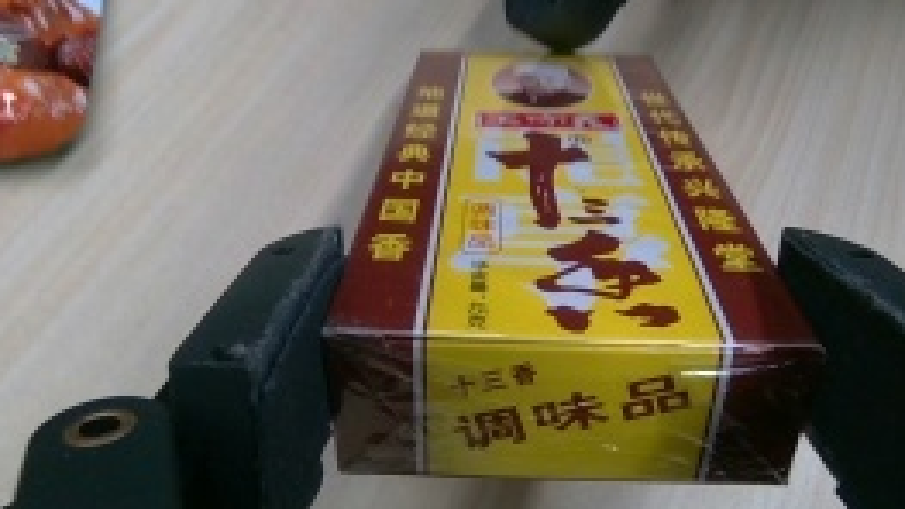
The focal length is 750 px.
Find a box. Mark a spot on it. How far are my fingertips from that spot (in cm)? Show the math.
Where the fingertips would meet: at (563, 276), depth: about 11.2 cm
Box: at (569, 338), depth: about 7.4 cm
Forward = object depth - fingertip depth = 7.4 - 11.2 = -3.8 cm
Right of the fingertips: about -0.3 cm
Down from the fingertips: about 0.4 cm
Distance = sqrt(forward^2 + right^2 + down^2) = sqrt((-3.8)^2 + (-0.3)^2 + 0.4^2) = 3.8 cm
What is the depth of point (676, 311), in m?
0.078
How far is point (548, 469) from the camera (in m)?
0.079
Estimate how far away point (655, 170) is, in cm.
10.9
